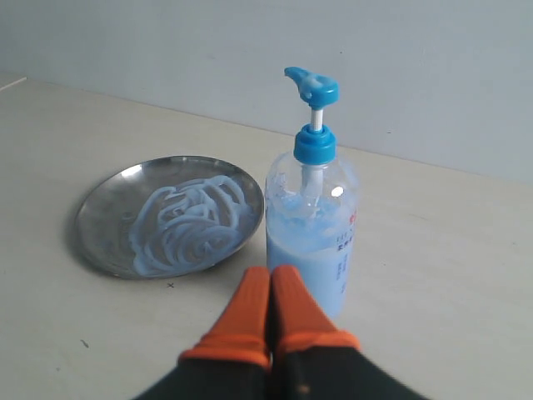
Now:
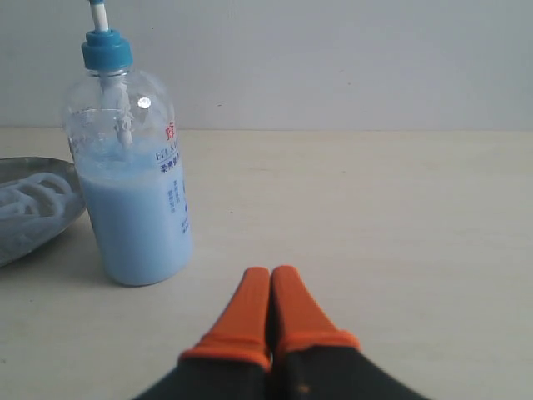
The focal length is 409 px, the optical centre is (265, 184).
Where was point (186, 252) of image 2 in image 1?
[339, 306]
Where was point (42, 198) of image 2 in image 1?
[221, 204]
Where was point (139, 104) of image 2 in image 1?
[332, 193]
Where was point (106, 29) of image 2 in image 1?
[319, 129]
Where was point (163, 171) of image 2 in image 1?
[339, 249]
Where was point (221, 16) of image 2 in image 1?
[415, 50]
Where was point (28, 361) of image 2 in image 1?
hidden
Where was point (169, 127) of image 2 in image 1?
[353, 215]
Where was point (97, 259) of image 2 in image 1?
hidden
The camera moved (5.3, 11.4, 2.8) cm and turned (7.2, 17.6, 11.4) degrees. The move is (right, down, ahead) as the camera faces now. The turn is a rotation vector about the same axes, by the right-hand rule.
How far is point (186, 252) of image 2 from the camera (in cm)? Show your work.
In image 1: (339, 306)
Lens distortion: small
With the camera's turn undone = (339, 306) rotated by (-7.2, -17.6, -11.4) degrees = (242, 357)
Shift in y = 357 − 252 = 105 px
Pixels from centre = 357 − 184 = 173 px
Depth = (focal length × move down − pixels from centre × move ahead) / shift = (409 × 11.4 − 173 × 2.8) / 105 = (4662.6 − 484.4) / 105 = 4178.2 / 105 = 39.8 cm
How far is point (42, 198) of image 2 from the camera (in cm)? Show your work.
In image 1: (221, 204)
Lens distortion: small
With the camera's turn undone = (221, 204) rotated by (-7.2, -17.6, -11.4) degrees = (95, 283)
Shift in y = 283 − 198 = 85 px
Pixels from centre = 283 − 184 = 99 px
Depth = (focal length × move down − pixels from centre × move ahead) / shift = (409 × 11.4 − 99 × 2.8) / 85 = (4662.6 − 277.2) / 85 = 4385.4 / 85 = 51.6 cm
